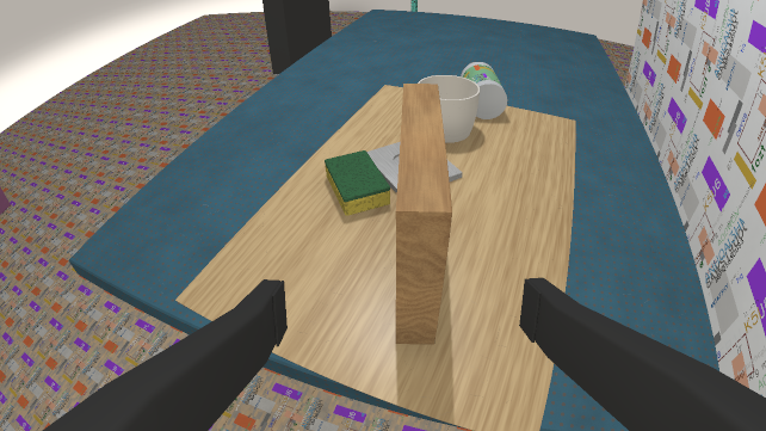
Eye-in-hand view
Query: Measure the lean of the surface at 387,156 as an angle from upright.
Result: 89°
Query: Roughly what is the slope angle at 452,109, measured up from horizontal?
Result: 89°
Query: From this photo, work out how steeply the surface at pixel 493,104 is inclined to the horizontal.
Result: 90°
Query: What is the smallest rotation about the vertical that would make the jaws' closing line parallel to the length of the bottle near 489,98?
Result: 87°
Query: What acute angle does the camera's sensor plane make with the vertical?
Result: 42°
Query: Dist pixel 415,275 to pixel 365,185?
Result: 20 centimeters
